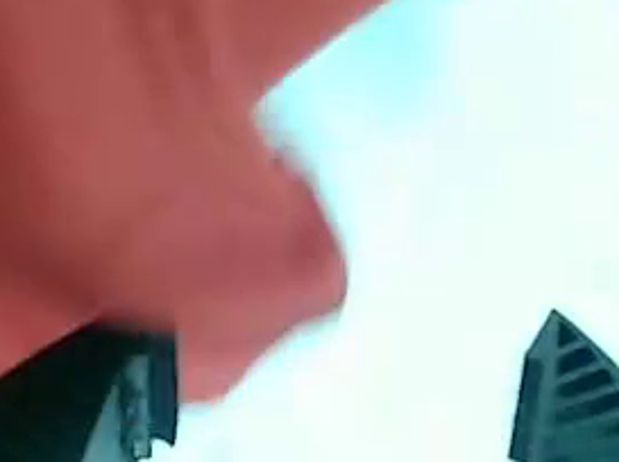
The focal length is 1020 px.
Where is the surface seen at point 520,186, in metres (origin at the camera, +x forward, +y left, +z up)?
(0.154, -0.031, 0.007)

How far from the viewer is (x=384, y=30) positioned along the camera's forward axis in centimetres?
14.4

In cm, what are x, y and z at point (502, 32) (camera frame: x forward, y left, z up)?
(14.5, -2.7, 2.8)

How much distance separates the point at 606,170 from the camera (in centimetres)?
15.4

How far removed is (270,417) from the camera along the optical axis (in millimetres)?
166

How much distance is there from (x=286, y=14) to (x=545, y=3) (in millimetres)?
39

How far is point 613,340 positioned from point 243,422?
5.9 centimetres

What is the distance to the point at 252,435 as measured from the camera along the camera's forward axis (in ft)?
0.549

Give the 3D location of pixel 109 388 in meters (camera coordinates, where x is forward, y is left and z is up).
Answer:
(0.113, 0.022, -0.017)

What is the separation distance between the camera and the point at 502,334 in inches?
6.41

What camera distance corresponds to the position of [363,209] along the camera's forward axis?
153 mm

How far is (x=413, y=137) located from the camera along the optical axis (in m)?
0.150

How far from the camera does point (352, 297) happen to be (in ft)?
0.521

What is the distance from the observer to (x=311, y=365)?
0.163 meters
